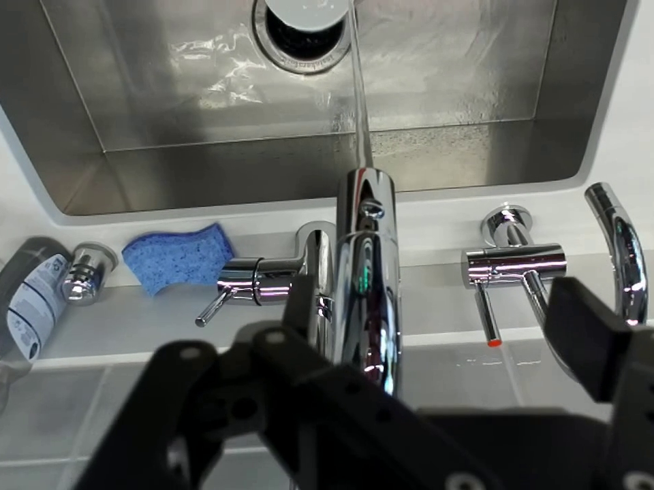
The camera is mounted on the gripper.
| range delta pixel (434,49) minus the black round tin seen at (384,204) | not in the image |
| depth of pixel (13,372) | 46.3 cm |
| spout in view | 1 |
